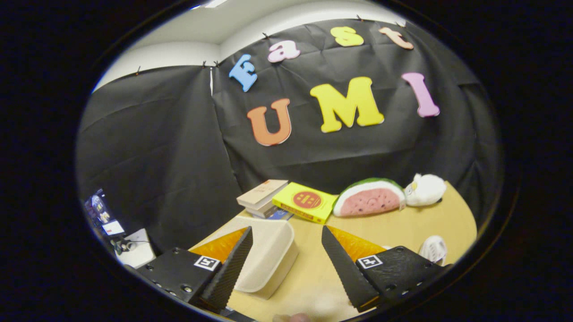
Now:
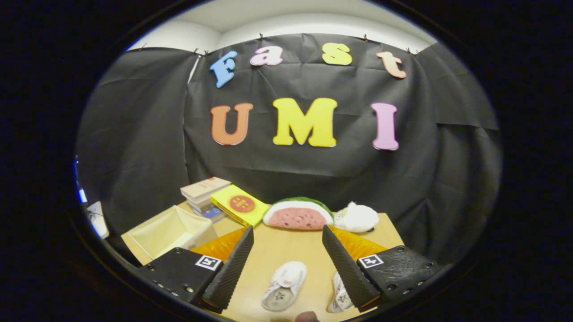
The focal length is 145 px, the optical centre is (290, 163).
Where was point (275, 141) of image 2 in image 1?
[323, 130]
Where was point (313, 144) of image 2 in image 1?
[362, 124]
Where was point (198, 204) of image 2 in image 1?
[259, 209]
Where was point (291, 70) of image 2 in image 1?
[314, 59]
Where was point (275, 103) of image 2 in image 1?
[312, 92]
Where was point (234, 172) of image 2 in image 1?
[289, 170]
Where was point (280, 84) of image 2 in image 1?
[309, 73]
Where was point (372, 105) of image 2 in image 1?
[403, 76]
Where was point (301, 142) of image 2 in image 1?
[349, 124]
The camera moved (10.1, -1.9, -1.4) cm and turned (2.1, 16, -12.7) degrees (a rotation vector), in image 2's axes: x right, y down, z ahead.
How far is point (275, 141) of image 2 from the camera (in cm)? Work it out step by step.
Same point in image 1: (323, 130)
Lens distortion: too large to triangulate
Depth ≈ 80.4 cm
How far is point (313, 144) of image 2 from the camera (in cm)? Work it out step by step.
Same point in image 1: (362, 124)
Lens distortion: too large to triangulate
Depth ≈ 76.5 cm
